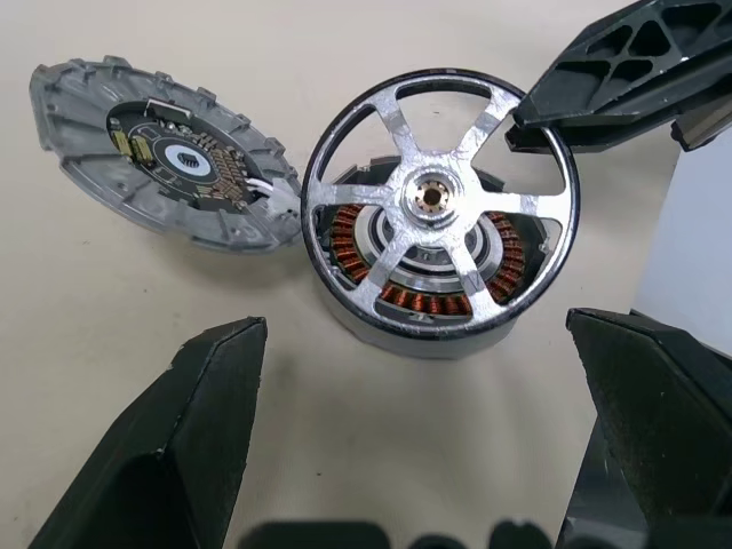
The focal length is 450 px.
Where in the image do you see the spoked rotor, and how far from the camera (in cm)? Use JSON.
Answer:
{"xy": [440, 206], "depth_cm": 12.2}

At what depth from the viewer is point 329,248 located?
0.143 m

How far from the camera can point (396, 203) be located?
0.126 m

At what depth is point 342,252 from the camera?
5.44 inches

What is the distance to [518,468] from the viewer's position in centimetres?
12.7

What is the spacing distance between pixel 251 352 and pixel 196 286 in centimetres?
6.4

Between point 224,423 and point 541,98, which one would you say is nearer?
point 224,423

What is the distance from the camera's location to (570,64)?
106 millimetres

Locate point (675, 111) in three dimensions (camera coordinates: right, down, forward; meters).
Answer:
(0.073, -0.041, 0.108)

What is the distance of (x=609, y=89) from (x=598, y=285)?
8.6 centimetres

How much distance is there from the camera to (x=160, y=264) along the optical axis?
15.1cm

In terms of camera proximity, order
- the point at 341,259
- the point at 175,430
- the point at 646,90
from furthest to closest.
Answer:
the point at 341,259 > the point at 646,90 > the point at 175,430

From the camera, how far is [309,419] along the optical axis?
0.419 feet

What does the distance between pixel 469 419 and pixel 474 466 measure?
0.043 feet

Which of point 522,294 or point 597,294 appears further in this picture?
point 597,294

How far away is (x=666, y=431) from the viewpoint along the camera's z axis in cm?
6.9

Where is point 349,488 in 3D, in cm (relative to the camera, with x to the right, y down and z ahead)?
(-0.5, 5.4, 11.8)

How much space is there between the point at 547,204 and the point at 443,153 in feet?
0.098
